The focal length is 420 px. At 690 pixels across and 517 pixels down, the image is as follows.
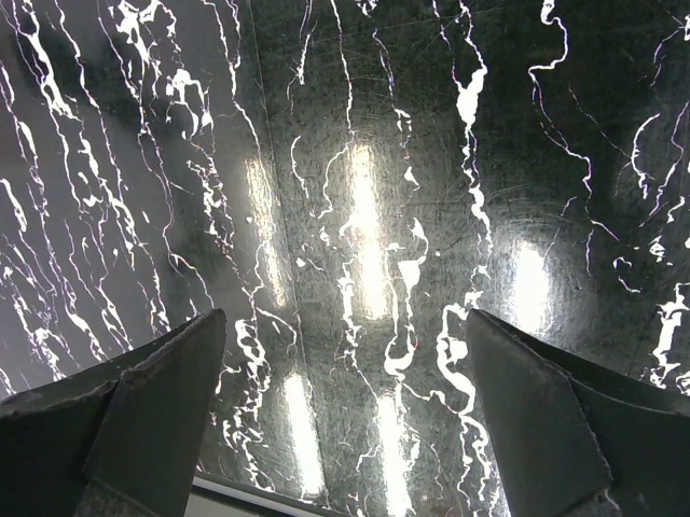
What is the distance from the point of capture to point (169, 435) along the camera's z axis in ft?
0.34

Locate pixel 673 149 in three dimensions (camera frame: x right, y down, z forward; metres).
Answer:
(0.154, -0.054, 0.198)

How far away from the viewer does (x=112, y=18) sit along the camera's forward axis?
0.29m

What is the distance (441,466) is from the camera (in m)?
0.33

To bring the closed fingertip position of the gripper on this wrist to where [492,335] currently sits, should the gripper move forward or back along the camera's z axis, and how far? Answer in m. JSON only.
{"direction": "back", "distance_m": 0.025}

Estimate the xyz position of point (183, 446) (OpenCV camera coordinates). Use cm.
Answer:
(-4.4, 4.9, 11.2)

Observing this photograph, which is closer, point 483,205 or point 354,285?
point 483,205

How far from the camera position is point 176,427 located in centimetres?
10.7

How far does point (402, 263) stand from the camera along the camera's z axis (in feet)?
0.90

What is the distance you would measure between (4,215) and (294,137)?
0.35 m

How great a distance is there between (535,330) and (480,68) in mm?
155

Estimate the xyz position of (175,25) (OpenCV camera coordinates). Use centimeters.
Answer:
(-11.3, -15.4, 27.0)

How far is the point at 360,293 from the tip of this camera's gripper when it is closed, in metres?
0.15

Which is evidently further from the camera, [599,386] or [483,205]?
[483,205]

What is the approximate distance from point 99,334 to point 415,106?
1.288ft

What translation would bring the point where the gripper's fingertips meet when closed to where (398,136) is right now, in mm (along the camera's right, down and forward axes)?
(30, -93, 95)

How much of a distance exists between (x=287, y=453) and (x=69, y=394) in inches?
13.90

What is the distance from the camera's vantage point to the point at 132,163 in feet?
1.08

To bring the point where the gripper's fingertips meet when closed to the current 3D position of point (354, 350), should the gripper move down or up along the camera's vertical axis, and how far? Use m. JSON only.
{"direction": "down", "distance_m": 0.046}

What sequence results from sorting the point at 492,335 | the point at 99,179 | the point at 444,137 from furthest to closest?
the point at 99,179 > the point at 444,137 > the point at 492,335

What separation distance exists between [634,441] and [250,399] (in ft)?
1.18

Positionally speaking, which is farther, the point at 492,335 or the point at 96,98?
the point at 96,98

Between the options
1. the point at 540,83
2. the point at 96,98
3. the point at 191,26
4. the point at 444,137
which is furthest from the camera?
the point at 96,98

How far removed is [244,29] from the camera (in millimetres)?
255

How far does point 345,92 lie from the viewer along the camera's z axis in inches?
9.69

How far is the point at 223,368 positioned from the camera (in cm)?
38.1

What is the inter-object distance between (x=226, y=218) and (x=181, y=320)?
0.397 feet
